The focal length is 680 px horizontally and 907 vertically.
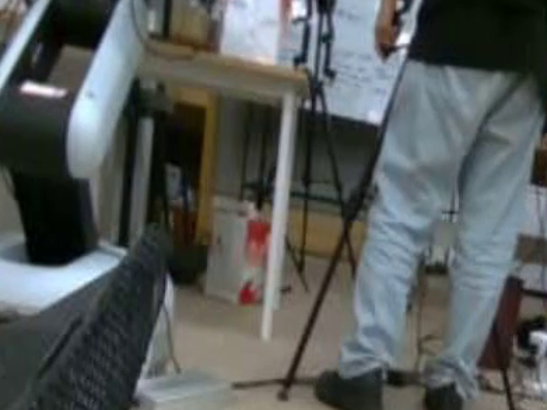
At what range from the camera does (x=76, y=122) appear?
1576mm

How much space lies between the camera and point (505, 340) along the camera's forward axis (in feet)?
7.481

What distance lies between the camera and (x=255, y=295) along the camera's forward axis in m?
2.866

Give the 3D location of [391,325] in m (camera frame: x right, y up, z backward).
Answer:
(0.303, -0.231, -1.721)

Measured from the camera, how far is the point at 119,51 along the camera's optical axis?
1719mm

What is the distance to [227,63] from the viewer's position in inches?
90.52

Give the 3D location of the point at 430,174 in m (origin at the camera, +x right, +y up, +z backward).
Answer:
(0.400, 0.059, -1.706)

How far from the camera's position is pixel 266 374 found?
203.4cm

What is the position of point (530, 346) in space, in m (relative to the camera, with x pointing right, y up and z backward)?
(0.892, -0.366, -2.241)

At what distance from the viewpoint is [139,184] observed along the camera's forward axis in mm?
3456

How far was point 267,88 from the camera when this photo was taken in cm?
236.2

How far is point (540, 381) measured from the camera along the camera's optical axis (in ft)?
7.191

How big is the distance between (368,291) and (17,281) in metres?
0.799
